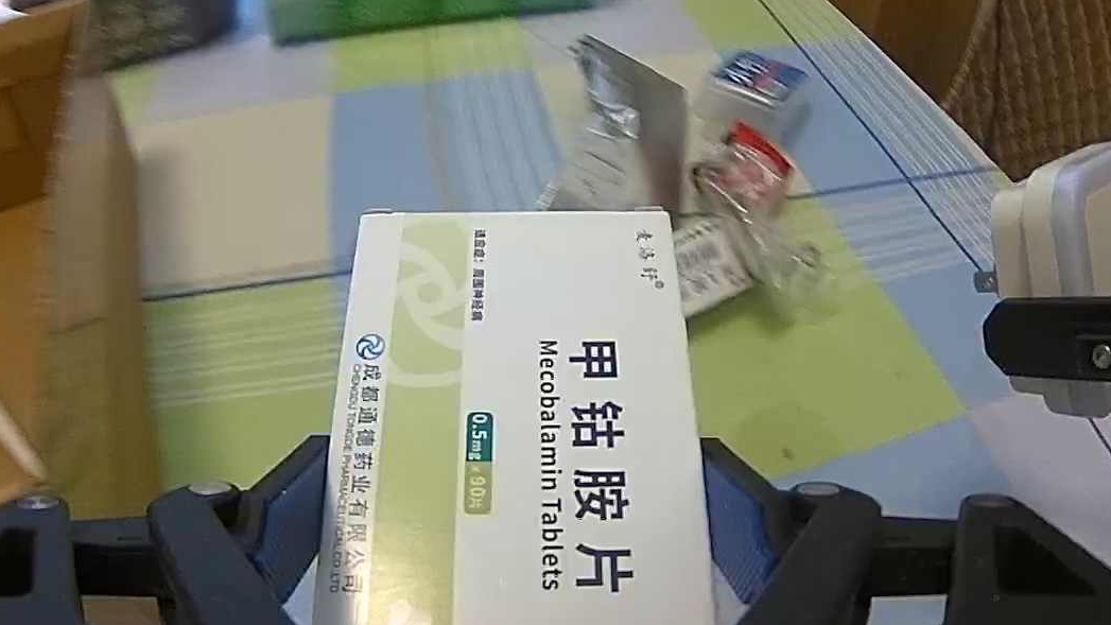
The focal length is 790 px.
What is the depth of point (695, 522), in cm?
11.8
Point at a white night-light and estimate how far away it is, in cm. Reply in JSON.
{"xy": [1075, 263], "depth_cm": 13.8}
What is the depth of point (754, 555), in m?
0.100
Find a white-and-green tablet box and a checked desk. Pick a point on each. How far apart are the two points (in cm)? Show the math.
White-and-green tablet box: at (523, 422), depth ≈ 13.0 cm
Checked desk: at (428, 93), depth ≈ 53.8 cm
Offset in the image plane ≈ 15.5 cm
Depth offset = 53.8 − 13.0 = 40.8 cm
Straight-line distance = √(offset in the image plane² + depth offset²) = √(15.5² + 40.8²) = 43.6 cm
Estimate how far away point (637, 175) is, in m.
0.408
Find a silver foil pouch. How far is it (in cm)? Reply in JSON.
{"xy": [629, 136], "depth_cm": 41.3}
